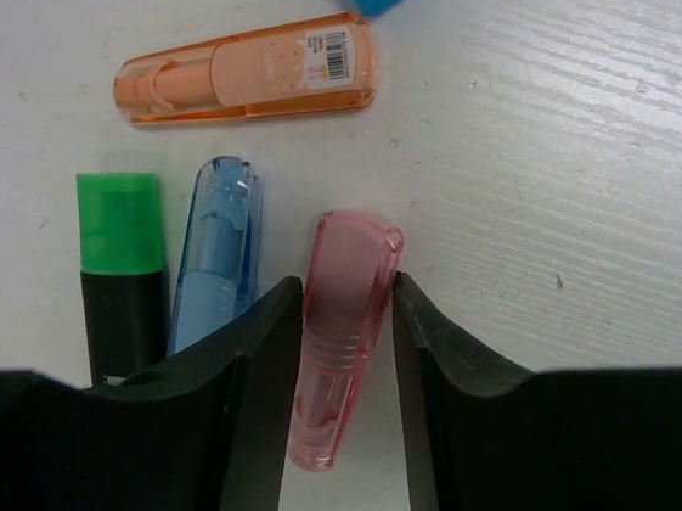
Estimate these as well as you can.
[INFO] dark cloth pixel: No dark cloth visible.
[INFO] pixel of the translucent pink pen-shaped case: x=338, y=329
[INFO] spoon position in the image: Not in frame.
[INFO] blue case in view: Yes.
